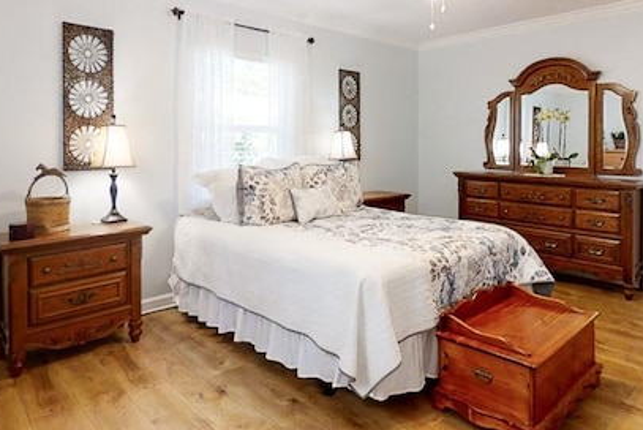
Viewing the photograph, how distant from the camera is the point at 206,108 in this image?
12.3 ft

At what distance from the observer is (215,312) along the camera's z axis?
3245mm

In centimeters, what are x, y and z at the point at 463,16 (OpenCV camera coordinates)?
(135, -188, 435)

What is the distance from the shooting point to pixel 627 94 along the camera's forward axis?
392cm

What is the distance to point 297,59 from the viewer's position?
4.28 meters

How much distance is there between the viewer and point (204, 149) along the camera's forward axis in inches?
150

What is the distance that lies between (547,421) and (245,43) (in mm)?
3353

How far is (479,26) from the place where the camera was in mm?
4674

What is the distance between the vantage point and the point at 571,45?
4.24 m

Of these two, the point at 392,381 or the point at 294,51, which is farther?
the point at 294,51

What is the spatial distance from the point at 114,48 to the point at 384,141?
2914 mm

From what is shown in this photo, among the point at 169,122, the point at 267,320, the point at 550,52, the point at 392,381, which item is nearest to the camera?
the point at 392,381

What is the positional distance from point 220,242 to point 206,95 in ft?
4.29

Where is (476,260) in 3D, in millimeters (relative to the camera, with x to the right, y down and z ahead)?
(845, 238, 2606)

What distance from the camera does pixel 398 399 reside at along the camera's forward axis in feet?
7.99

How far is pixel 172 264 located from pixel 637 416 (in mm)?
2945

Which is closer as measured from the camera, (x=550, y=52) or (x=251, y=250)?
(x=251, y=250)

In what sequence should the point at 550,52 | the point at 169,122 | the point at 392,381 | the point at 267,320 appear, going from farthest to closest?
the point at 550,52
the point at 169,122
the point at 267,320
the point at 392,381

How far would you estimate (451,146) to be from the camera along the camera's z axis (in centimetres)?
535

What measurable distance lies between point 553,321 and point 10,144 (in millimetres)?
3202

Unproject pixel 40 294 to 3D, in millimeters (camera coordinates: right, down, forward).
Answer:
(-1500, 414, 2769)

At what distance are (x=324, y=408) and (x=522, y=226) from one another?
2.79 meters

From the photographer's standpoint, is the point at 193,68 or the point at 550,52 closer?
the point at 193,68
